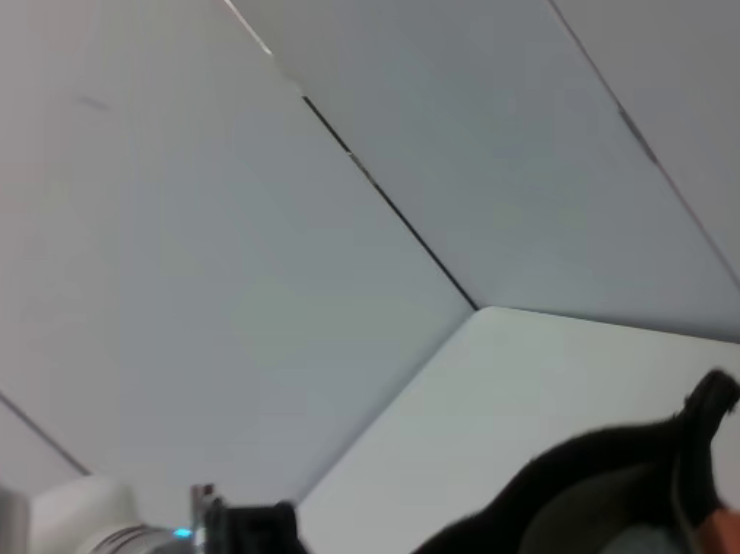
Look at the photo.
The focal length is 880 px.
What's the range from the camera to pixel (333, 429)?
I'd estimate 0.947 metres.
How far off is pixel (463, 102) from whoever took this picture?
Its depth is about 0.701 metres.
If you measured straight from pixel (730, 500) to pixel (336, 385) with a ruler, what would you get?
Close to 0.474 metres.
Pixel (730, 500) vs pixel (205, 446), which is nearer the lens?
Should be pixel (730, 500).
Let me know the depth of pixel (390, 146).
Somewhere near 0.854 metres.
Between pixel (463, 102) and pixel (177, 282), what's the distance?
Roughly 0.342 metres in a straight line.
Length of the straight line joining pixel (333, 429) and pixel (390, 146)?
Somewhere around 0.309 metres.
